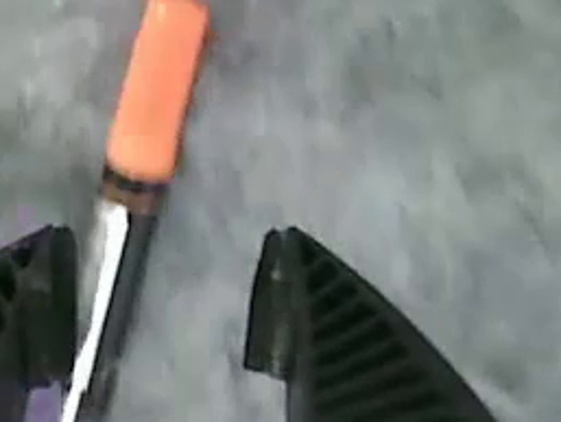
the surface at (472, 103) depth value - 5.8 inches
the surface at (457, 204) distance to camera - 6.0 inches
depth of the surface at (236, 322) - 6.2 inches
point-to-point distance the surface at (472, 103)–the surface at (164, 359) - 2.4 inches
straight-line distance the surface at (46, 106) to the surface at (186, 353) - 1.8 inches
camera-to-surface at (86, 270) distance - 6.0 inches
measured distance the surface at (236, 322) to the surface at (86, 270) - 1.0 inches
